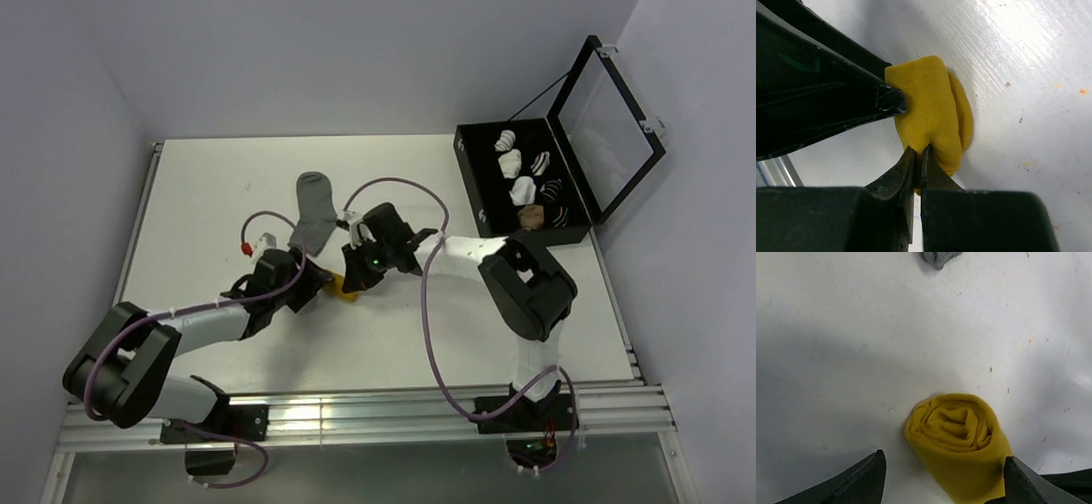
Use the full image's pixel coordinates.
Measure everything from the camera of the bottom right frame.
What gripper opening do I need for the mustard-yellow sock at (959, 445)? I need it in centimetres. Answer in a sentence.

The width across the mustard-yellow sock at (959, 445) works out to 4.6cm.

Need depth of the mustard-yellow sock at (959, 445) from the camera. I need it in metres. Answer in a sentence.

The range from the camera to the mustard-yellow sock at (959, 445) is 0.159m.

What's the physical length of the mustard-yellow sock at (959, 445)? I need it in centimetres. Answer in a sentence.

A ruler laid along the mustard-yellow sock at (959, 445) would read about 7.0cm.

